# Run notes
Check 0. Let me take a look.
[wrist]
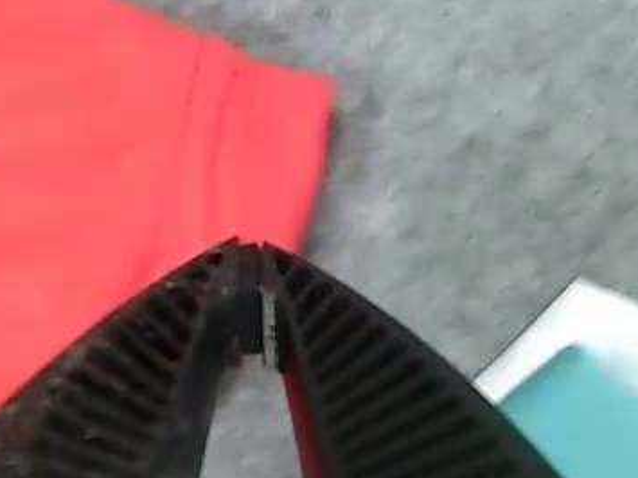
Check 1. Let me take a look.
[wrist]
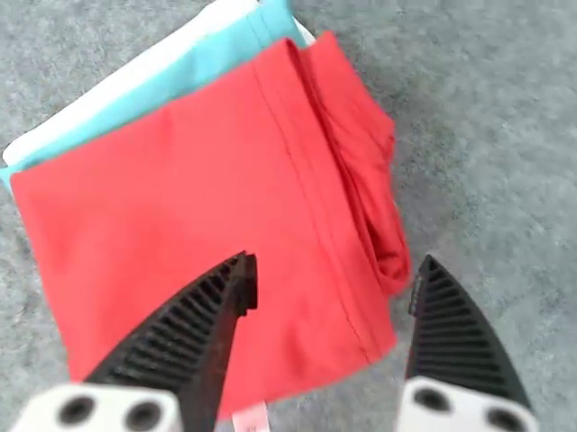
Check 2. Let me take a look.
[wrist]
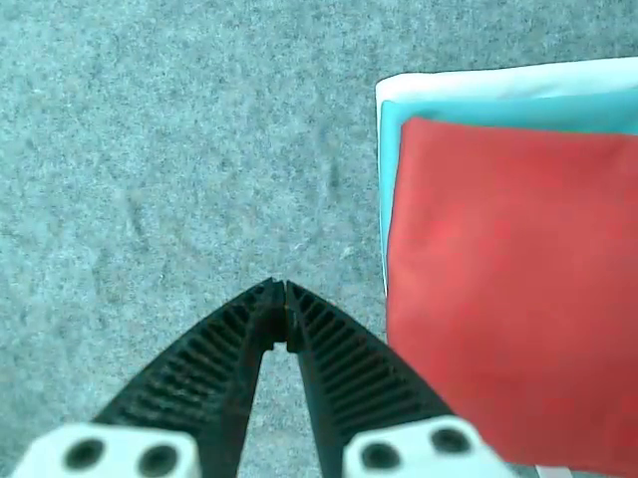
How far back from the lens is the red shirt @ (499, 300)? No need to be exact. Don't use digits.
Eight inches.
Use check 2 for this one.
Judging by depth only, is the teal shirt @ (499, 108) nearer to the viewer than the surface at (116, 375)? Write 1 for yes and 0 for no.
1
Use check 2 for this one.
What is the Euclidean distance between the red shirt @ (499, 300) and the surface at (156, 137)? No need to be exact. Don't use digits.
Seven inches.
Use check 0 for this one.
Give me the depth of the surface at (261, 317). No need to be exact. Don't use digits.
Five inches.
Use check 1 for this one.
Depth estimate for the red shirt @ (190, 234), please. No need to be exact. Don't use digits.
Eight inches.
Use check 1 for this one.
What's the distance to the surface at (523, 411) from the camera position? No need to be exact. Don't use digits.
Three inches.
